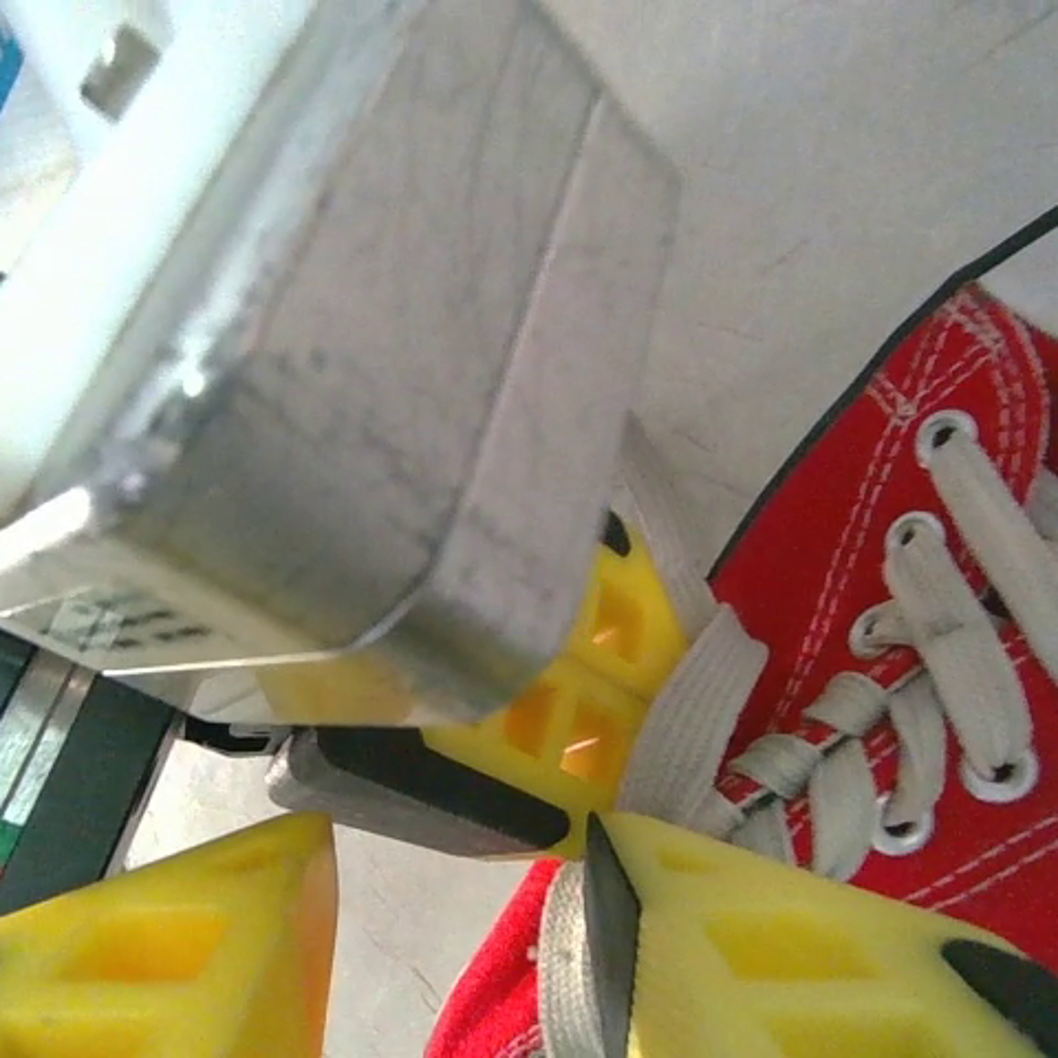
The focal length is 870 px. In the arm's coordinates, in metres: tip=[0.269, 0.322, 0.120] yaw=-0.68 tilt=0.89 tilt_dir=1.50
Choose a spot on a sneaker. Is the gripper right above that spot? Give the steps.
Sneaker: pixel (931, 616)
Spot straight below the gripper: (546, 842)
Offset right in the picture: about 0.041 m
Offset up in the picture: about 0.029 m
Picture right, in the arm's axes = (cos(yaw), sin(yaw)) = (cos(-0.68), sin(-0.68)) = (0.778, -0.629)
Picture up, in the arm's axes = (-sin(yaw), cos(yaw)) = (0.629, 0.778)
Move = offset right * picture right + offset up * picture up = 0.041 * (0.778, -0.629) + 0.029 * (0.629, 0.778) = (0.050, -0.003) m
New position = tip + move = (0.269, 0.322) + (0.050, -0.003) = (0.319, 0.319) m
Distance to move = sqrt(0.050^2 + (-0.003)^2) = 0.050 m
Lined up (within 0.02 m)? 0.050 >= 0.02, so no
